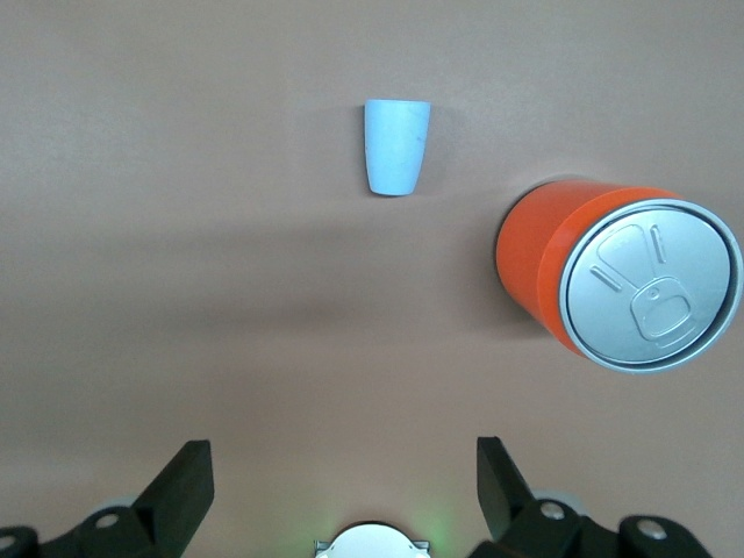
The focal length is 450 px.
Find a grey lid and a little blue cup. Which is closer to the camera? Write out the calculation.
Grey lid: pixel (652, 279), depth ≈ 40.0 cm
Little blue cup: pixel (396, 124), depth ≈ 49.5 cm
Compare the depths: 40.0 < 49.5
Closer to the camera: grey lid
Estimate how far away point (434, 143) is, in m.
0.57
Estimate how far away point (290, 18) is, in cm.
53.4
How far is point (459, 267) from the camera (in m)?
0.61
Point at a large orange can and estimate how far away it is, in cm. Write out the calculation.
Location: (626, 270)
Edge pixels: (579, 352), (657, 188)
Apparent size = √((657 − 579)² + (352 − 188)²) = 182 px
Physical size ≈ 16.2 cm
Depth = focal length × physical size / apparent size = 450 × 16.2 / 182 = 40.1 cm
